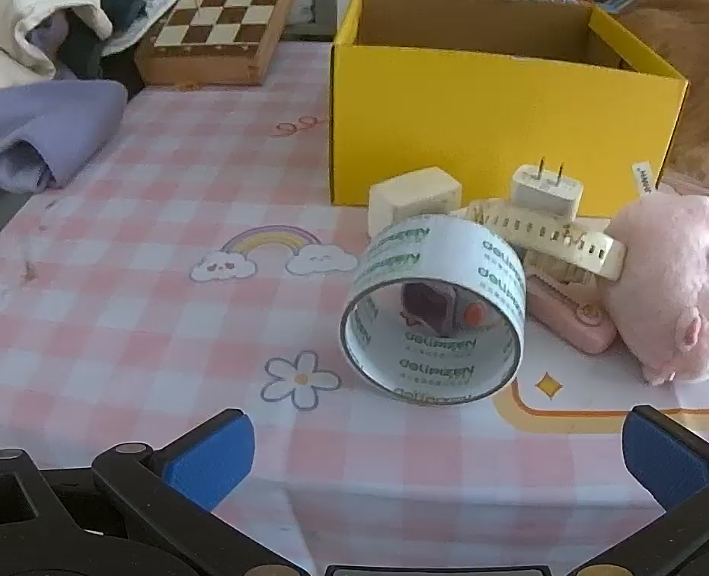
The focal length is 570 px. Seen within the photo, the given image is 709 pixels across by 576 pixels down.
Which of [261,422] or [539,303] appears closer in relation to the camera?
[261,422]

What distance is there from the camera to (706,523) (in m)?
0.063

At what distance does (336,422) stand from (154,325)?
12.4 centimetres

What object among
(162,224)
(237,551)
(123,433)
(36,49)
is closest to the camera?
(237,551)

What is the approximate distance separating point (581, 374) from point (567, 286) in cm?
5.9

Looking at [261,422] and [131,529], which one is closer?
[131,529]

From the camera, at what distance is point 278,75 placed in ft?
1.952

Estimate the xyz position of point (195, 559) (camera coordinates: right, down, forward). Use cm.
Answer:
(-2.2, 3.5, 6.7)

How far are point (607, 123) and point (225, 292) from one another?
10.61 inches

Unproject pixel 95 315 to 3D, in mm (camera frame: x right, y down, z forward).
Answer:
(-158, 17, 319)

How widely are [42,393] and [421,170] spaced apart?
0.268 m

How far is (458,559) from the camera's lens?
0.859ft

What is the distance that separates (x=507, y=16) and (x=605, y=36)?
0.320 ft

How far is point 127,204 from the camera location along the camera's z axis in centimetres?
40.7

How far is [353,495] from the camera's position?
0.240m

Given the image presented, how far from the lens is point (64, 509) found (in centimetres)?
7.4

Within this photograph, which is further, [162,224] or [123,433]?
[162,224]

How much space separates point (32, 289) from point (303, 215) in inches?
7.74

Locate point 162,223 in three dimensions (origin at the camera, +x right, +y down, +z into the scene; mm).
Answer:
(-138, -45, 389)

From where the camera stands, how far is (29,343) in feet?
0.991

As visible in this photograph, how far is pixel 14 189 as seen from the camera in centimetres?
42.9

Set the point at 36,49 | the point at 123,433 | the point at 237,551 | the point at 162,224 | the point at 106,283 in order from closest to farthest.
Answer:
the point at 237,551, the point at 123,433, the point at 106,283, the point at 162,224, the point at 36,49

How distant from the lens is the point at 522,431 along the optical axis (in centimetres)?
25.9
